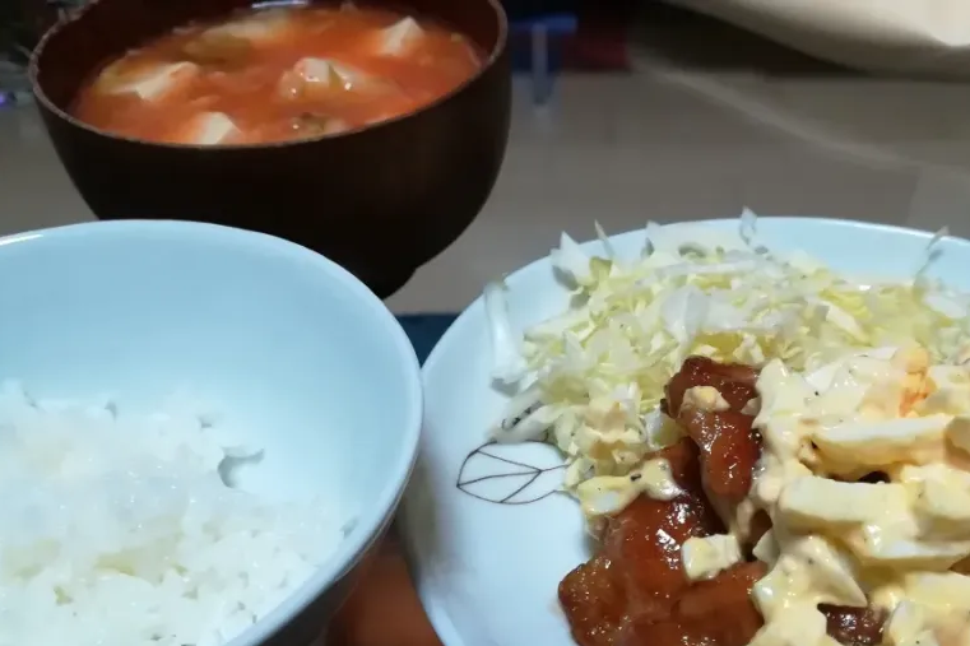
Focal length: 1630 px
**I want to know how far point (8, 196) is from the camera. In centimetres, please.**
58.3 cm

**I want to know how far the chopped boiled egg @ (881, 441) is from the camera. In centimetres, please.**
35.7 cm

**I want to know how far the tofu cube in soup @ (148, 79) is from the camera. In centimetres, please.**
43.0 cm

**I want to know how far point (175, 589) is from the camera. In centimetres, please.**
35.6 cm

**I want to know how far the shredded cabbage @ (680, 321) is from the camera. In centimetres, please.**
45.7 cm

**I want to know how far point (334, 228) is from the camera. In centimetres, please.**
40.0 cm

